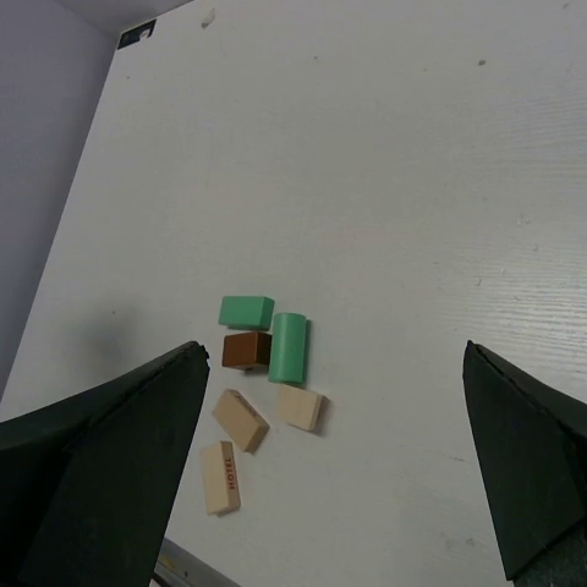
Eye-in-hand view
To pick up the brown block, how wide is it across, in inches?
That'd be about 1.3 in.

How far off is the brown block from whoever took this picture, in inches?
Estimated at 17.2 in.

